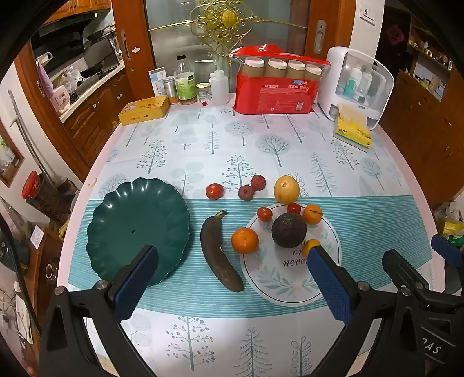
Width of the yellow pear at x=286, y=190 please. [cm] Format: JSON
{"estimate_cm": 5.2}
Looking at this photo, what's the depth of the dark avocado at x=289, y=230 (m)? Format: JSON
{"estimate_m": 0.268}
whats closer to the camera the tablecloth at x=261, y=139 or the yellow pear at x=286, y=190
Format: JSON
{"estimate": "yellow pear"}
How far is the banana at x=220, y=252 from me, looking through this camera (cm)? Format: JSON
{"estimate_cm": 27.6}
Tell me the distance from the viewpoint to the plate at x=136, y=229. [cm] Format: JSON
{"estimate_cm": 31.8}
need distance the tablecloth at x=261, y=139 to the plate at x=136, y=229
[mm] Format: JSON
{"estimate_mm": 382}
